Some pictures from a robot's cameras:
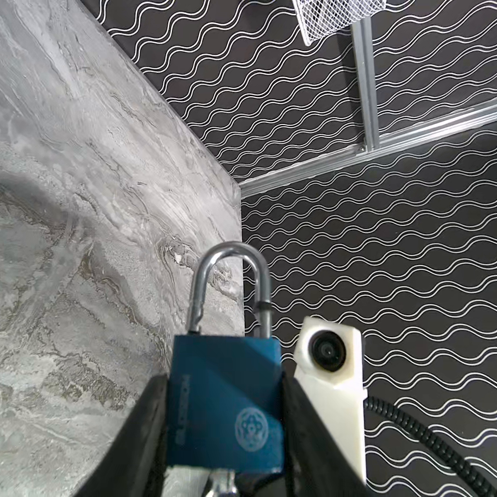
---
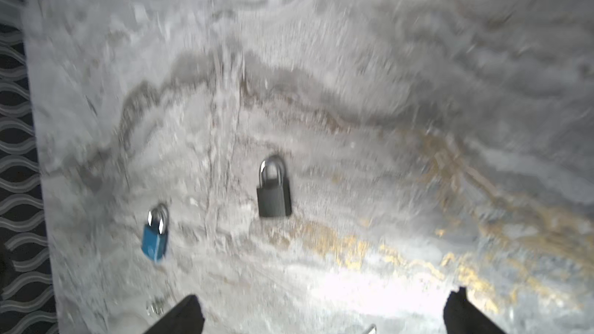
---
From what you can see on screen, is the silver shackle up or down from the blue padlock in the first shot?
up
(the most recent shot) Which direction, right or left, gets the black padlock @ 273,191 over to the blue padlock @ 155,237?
left
